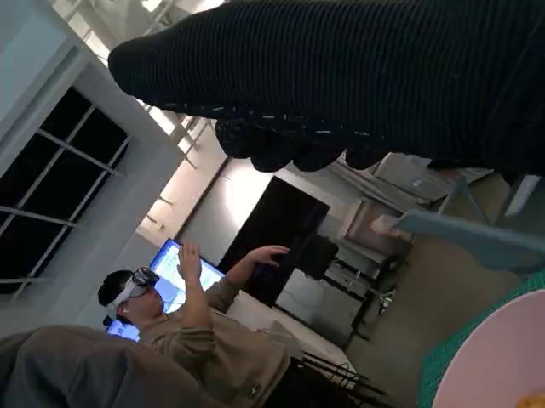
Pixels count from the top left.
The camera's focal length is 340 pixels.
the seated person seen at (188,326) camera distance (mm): 922
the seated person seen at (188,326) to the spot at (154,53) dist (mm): 935
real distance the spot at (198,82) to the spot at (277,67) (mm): 21
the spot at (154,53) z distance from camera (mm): 88
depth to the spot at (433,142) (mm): 68
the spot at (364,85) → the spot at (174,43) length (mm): 48
